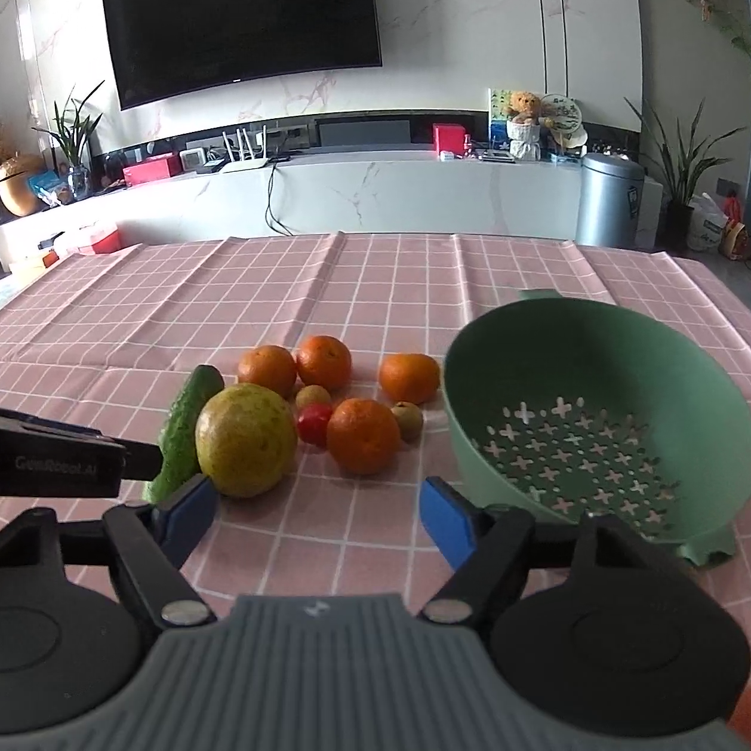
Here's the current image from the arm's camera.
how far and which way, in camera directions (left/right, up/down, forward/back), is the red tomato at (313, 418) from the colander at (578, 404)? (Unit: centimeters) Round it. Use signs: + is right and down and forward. [-20, 1, 0]
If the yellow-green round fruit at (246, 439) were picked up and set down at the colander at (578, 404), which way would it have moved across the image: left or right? right
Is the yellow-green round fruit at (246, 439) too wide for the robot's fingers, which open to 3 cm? Yes
